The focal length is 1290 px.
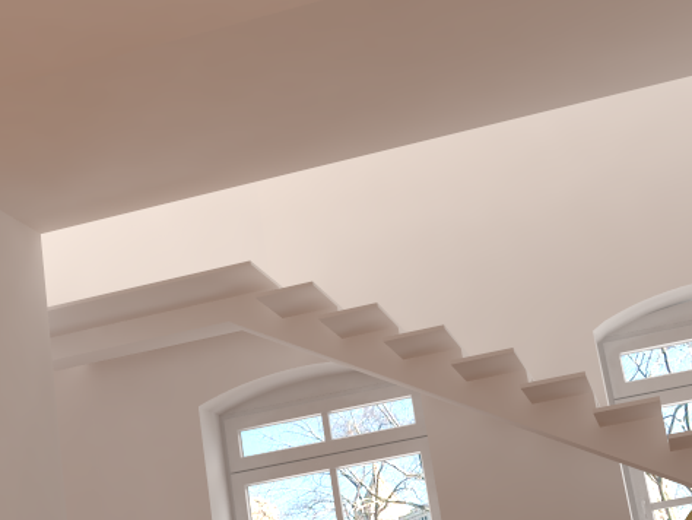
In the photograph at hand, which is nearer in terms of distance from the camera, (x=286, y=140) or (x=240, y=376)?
(x=286, y=140)

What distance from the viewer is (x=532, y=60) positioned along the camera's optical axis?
5.59m

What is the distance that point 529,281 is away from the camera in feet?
23.6

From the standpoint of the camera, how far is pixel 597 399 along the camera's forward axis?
272 inches

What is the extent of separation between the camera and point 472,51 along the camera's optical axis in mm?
5423

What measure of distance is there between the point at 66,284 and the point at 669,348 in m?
4.11

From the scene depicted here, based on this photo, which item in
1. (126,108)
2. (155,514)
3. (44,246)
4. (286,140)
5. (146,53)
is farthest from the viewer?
(44,246)

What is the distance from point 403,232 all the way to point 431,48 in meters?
2.22

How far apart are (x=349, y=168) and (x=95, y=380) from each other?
197 centimetres

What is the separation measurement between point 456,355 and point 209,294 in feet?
4.38

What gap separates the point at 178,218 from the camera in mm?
7841

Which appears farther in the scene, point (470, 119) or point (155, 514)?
point (155, 514)

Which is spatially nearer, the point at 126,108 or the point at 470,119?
the point at 126,108

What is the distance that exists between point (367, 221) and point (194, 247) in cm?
106

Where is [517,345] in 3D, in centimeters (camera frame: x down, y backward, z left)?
(47, -710, -94)

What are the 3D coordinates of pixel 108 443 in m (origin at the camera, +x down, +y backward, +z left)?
(1.08, -7.57, 1.40)

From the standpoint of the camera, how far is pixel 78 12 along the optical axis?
3.88 meters

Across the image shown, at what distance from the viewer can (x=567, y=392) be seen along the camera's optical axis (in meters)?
6.16

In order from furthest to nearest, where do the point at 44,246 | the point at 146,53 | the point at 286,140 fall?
the point at 44,246
the point at 286,140
the point at 146,53

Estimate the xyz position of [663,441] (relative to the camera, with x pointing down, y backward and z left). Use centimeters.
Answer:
(86, -611, -151)

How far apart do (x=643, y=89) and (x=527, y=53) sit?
201 cm

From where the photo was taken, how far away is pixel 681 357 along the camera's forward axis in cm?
893

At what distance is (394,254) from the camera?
742 centimetres
